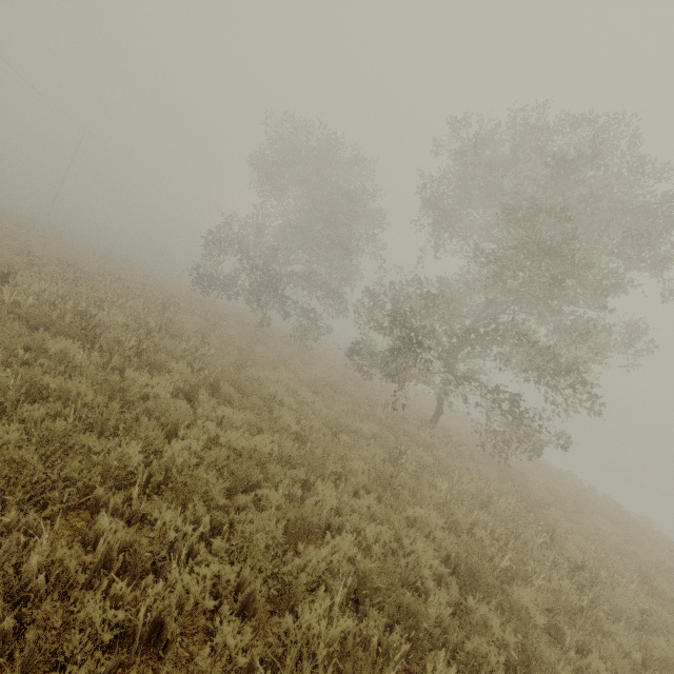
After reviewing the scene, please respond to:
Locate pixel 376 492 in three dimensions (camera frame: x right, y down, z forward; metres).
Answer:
(0.73, 2.86, 6.20)

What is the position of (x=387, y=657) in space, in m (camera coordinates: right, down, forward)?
(0.50, 3.23, 3.39)

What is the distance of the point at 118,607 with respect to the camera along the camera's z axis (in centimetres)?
274

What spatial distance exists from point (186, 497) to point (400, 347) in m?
8.65

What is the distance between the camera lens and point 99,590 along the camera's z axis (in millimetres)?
2594

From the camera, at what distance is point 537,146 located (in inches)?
505

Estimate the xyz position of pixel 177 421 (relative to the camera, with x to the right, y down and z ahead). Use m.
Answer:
(-2.65, 1.41, 5.59)

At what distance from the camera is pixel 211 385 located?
27.5ft

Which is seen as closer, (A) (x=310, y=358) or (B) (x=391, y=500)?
(B) (x=391, y=500)

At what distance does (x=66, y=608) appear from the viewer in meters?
2.40

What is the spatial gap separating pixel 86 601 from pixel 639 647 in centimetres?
730

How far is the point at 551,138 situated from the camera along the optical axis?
1313cm

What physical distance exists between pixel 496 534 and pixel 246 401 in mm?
5702

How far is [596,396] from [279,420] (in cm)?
965

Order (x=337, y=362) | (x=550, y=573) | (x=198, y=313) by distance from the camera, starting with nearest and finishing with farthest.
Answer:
(x=550, y=573)
(x=198, y=313)
(x=337, y=362)

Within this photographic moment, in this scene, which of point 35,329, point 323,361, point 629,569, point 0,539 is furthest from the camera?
point 323,361

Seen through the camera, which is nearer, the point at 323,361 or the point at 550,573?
the point at 550,573

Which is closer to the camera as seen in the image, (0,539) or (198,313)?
(0,539)

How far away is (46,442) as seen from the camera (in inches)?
154

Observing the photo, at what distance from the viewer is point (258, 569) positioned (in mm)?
3418

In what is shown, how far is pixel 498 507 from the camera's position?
7.94 metres

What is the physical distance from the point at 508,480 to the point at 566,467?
24204mm

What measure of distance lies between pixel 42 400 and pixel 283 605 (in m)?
4.54
